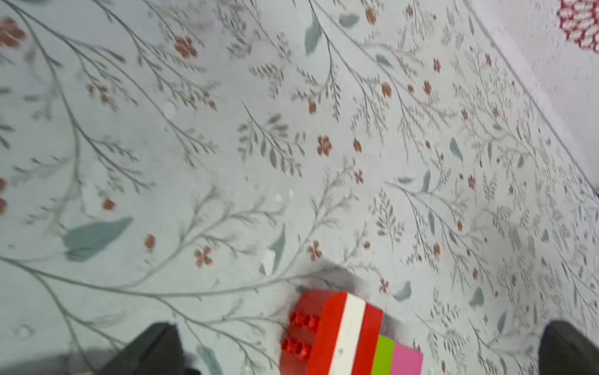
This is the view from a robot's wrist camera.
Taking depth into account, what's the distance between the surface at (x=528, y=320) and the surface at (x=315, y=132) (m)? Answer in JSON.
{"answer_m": 0.400}

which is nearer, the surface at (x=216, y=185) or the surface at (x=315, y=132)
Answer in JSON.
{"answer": "surface at (x=216, y=185)"}

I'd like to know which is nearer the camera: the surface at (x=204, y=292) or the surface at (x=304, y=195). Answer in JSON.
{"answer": "surface at (x=204, y=292)"}

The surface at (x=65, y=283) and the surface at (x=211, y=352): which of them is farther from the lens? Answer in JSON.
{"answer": "surface at (x=211, y=352)"}

